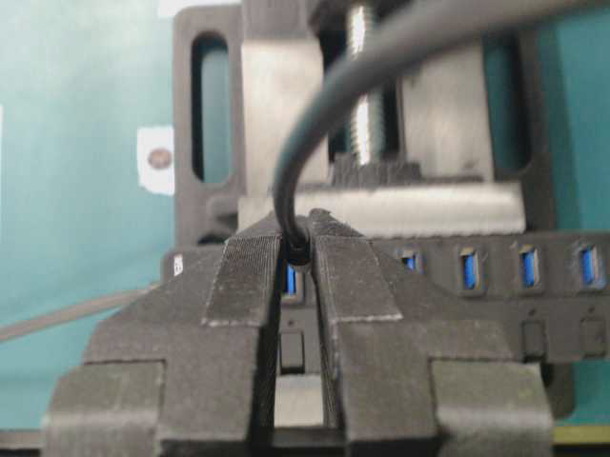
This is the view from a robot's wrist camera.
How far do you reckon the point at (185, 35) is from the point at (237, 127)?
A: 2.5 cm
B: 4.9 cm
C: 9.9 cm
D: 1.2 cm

B

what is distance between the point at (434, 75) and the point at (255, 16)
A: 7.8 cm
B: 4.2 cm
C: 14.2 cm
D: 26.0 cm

A

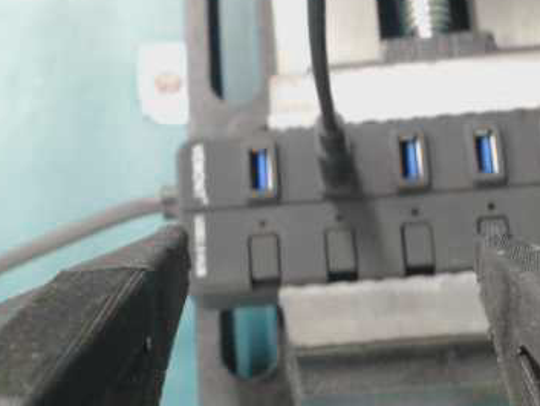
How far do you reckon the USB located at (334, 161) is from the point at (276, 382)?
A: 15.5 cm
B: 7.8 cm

B

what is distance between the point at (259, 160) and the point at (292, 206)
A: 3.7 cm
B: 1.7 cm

B

